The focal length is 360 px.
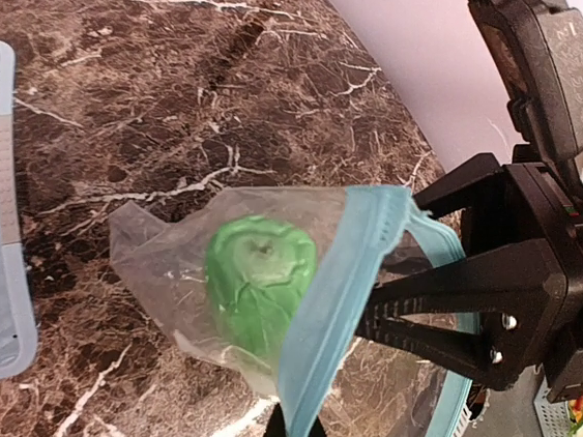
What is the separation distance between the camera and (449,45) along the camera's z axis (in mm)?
545

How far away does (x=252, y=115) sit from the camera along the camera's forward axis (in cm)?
37.6

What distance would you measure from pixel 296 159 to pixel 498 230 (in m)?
0.272

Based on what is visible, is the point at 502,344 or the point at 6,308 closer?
the point at 502,344

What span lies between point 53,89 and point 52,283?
0.569 ft

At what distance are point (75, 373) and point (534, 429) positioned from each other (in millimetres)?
820

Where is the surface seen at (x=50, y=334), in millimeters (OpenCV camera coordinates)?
(-170, 81, 201)

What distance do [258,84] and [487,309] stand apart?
369 millimetres

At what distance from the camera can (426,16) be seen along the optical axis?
1.785 ft

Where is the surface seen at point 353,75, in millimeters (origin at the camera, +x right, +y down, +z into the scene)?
(99, -228, 529)

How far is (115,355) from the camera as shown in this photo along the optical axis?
22.4cm

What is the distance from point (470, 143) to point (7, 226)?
26.99 inches

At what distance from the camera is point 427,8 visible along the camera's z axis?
0.538 m

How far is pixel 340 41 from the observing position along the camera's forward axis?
0.546 m

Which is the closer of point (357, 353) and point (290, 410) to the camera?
point (290, 410)

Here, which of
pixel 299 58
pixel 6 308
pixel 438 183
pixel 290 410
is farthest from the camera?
pixel 299 58

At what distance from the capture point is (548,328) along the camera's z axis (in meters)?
0.088

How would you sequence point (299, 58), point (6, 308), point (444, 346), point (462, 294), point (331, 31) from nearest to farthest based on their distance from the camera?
1. point (462, 294)
2. point (444, 346)
3. point (6, 308)
4. point (299, 58)
5. point (331, 31)

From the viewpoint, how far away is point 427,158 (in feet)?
1.864

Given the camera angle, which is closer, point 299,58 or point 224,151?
point 224,151

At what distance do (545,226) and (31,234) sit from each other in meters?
0.302

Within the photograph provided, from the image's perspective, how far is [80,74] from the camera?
27.5 cm

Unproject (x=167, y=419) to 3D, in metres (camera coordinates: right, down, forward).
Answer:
(-0.093, 0.151, 0.226)
